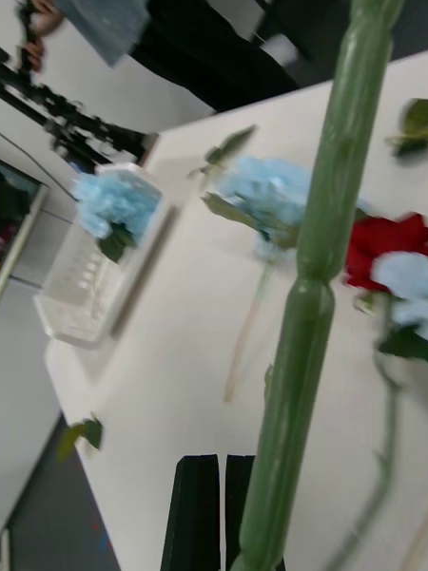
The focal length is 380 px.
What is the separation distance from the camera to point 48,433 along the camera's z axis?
265.5cm

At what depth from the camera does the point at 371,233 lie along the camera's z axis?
296 millimetres

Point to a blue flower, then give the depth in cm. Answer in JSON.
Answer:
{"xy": [111, 200], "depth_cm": 71.5}

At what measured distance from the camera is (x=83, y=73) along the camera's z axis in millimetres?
2159

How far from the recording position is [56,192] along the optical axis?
220.2cm

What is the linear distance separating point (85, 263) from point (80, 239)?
0.06 metres

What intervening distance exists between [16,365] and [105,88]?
6.003 feet

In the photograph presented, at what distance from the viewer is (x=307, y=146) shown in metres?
0.50

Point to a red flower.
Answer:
[391,248]

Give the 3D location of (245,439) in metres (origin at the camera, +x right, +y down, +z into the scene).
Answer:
(0.034, 0.165, 0.400)

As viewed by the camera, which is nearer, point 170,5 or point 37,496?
point 170,5

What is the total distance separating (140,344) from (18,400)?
2263 mm

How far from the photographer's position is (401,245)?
0.939 ft

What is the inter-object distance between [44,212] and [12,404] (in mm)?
1296

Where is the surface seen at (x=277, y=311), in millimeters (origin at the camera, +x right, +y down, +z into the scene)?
(73, 30, 434)

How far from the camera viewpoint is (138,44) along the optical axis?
1.34m

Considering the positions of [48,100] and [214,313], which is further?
[48,100]

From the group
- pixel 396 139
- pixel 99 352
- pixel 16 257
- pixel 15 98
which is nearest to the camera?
pixel 396 139

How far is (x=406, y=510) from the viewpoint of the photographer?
0.27m
